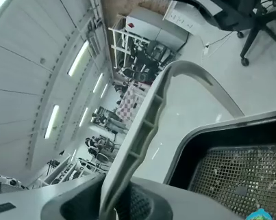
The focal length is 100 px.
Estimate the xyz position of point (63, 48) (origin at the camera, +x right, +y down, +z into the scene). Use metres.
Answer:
(-1.755, -1.661, 2.052)

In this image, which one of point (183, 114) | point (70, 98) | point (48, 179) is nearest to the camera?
point (183, 114)

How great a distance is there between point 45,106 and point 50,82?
2.077 ft

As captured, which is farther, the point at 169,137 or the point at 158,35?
the point at 158,35

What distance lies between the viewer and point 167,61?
2.829m

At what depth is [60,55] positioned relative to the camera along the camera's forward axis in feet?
6.671

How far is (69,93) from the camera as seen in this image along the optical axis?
3.257 m

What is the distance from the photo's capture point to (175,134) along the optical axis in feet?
4.070

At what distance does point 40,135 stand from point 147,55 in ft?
12.073

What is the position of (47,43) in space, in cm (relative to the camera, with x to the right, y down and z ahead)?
(-176.4, -151.0, 149.9)

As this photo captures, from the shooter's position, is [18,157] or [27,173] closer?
[18,157]

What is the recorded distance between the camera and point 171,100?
1.790 meters

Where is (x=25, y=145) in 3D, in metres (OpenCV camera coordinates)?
(-2.996, 0.888, 1.614)

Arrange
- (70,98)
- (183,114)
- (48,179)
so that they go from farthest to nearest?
(70,98) → (48,179) → (183,114)

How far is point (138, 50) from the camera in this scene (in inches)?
112.05

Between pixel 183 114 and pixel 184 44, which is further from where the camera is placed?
pixel 184 44

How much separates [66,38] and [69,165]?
4.134m

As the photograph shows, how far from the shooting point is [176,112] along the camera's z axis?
145.8 cm

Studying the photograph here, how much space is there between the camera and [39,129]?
75.24 inches

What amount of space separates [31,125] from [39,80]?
4.069 feet

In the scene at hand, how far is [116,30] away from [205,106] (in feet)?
9.041

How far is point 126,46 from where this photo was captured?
2986 mm

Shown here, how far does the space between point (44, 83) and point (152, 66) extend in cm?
274.3
